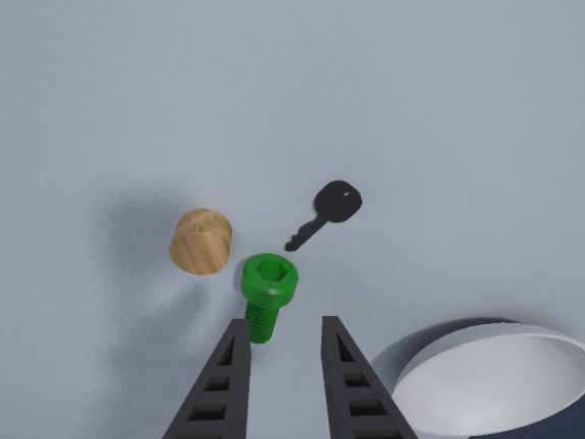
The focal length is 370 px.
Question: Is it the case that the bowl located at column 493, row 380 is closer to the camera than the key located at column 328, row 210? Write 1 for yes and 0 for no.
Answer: 0

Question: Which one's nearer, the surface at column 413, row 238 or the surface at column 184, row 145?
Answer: The surface at column 184, row 145.

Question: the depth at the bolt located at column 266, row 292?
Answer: 19 cm.

